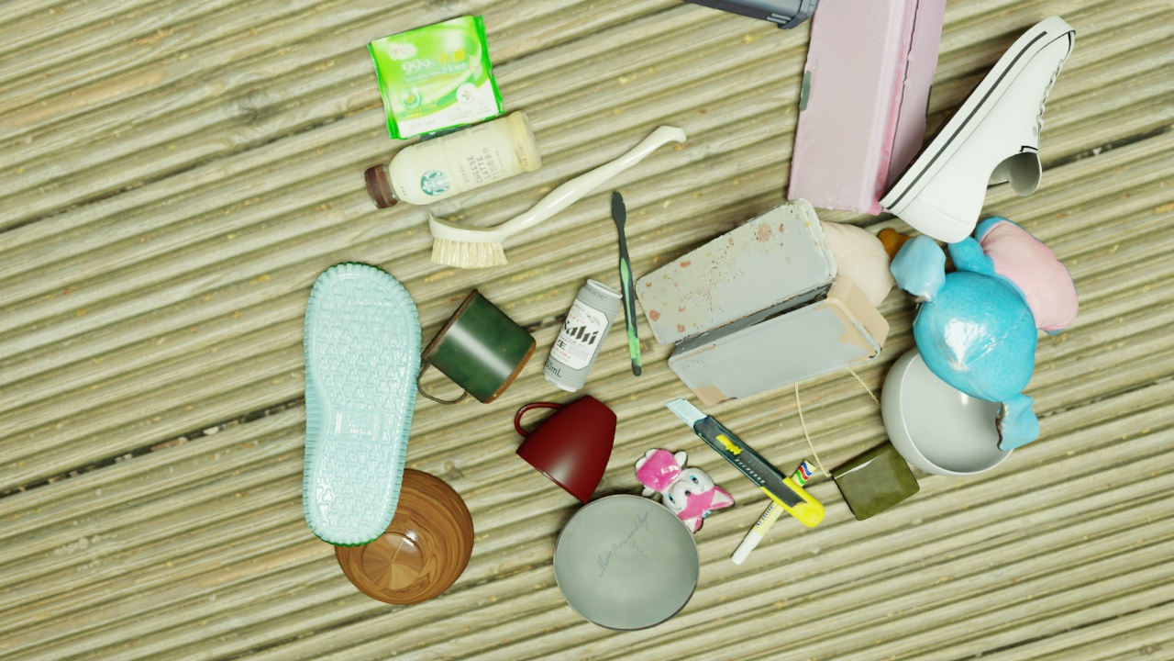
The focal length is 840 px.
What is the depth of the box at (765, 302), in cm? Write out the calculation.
Edges: (667, 365), (889, 259)
Physical size across the view ~ 22.3 cm
Apparent size = sqrt((889 - 667)**2 + (365 - 259)**2) = 246 px
Depth = focal length * physical size / apparent size = 840 * 22.3 / 246 = 76.1 cm
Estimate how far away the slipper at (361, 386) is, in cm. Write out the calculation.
Edges: (357, 262), (357, 546)
Physical size across the view ~ 28.1 cm
Apparent size = 546 - 262 = 284 px
Depth = focal length * physical size / apparent size = 840 * 28.1 / 284 = 83.1 cm
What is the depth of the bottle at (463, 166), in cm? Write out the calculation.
Edges: (368, 193), (535, 139)
Physical size across the view ~ 16.5 cm
Apparent size = sqrt((535 - 368)**2 + (193 - 139)**2) = 176 px
Depth = focal length * physical size / apparent size = 840 * 16.5 / 176 = 78.8 cm
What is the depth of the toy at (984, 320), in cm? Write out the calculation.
Edges: (970, 236), (1037, 438)
Physical size across the view ~ 19.6 cm
Apparent size = sqrt((1037 - 970)**2 + (438 - 236)**2) = 213 px
Depth = focal length * physical size / apparent size = 840 * 19.6 / 213 = 77.3 cm
